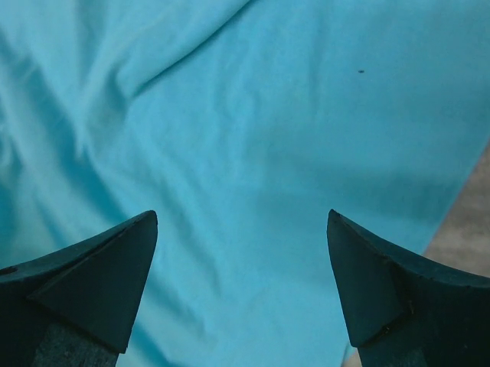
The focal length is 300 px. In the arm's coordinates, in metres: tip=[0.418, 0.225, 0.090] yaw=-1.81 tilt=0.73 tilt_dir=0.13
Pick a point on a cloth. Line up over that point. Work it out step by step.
Cloth: at (240, 118)
Going straight down, the gripper lands at: (275, 188)
Offset right in the image: about -0.025 m
Offset up in the image: about 0.047 m
Image right, in the arm's axes = (cos(yaw), sin(yaw)) = (cos(-1.81), sin(-1.81)) = (-0.237, -0.972)
Image up, in the arm's axes = (-sin(yaw), cos(yaw)) = (0.972, -0.237)
Move = offset right * image right + offset up * image up = -0.025 * (-0.237, -0.972) + 0.047 * (0.972, -0.237) = (0.052, 0.013) m
Goal = tip + move = (0.418, 0.225) + (0.052, 0.013) = (0.470, 0.238) m
Length of the move = sqrt(0.052^2 + 0.013^2) = 0.054 m
Already lined up (within 0.02 m)? 0.054 >= 0.02, so no
